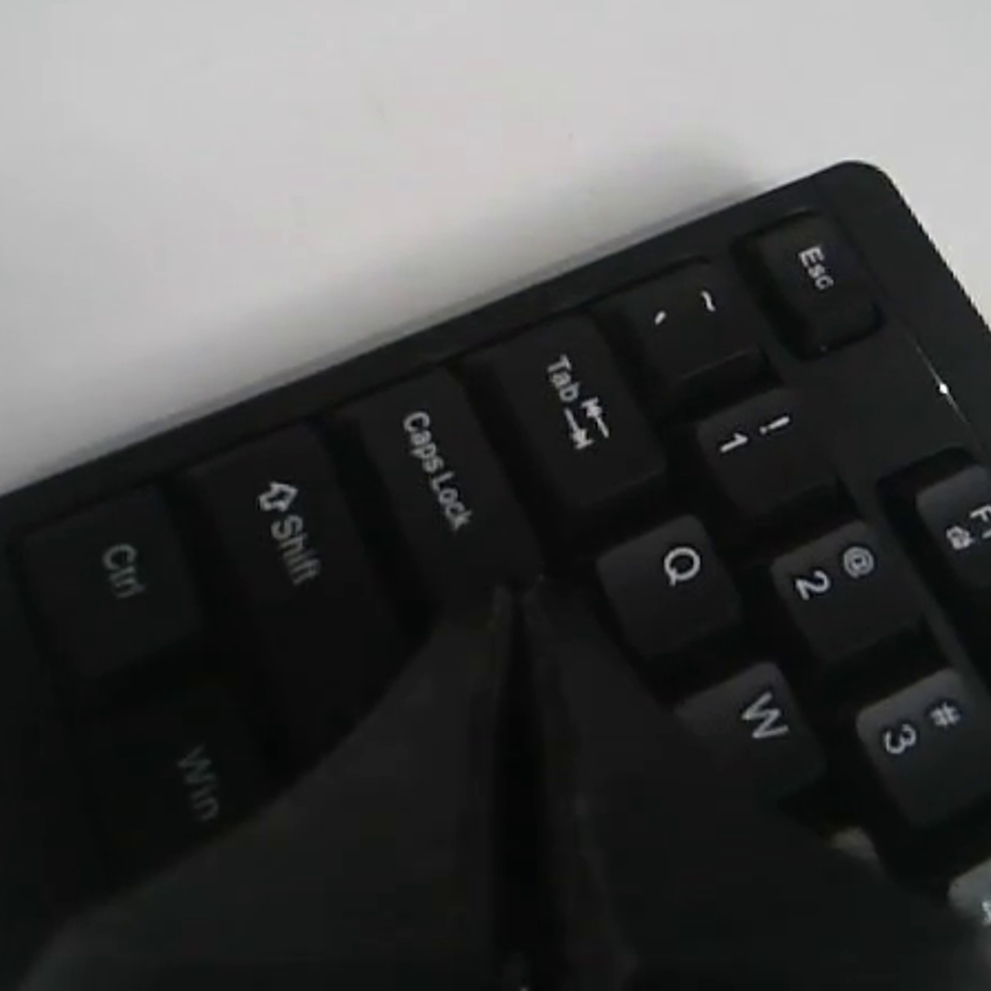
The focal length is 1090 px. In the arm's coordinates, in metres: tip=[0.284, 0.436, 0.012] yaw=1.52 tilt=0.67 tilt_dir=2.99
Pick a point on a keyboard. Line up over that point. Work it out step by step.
Keyboard: pixel (756, 429)
Spot straight below the gripper: (496, 728)
Offset right in the image ~ 0.030 m
Offset up in the image ~ 0.036 m
Image right, in the arm's axes = (cos(yaw), sin(yaw)) = (cos(1.52), sin(1.52)) = (0.051, 0.999)
Image up, in the arm's axes = (-sin(yaw), cos(yaw)) = (-0.999, 0.051)
Move = offset right * image right + offset up * image up = 0.030 * (0.051, 0.999) + 0.036 * (-0.999, 0.051) = (-0.034, 0.032) m
Goal = tip + move = (0.284, 0.436) + (-0.034, 0.032) = (0.250, 0.468) m
Length of the move = sqrt((-0.034)**2 + 0.032**2) = 0.047 m
Lined up to begin with (within 0.02 m)? 0.047 >= 0.02, so no
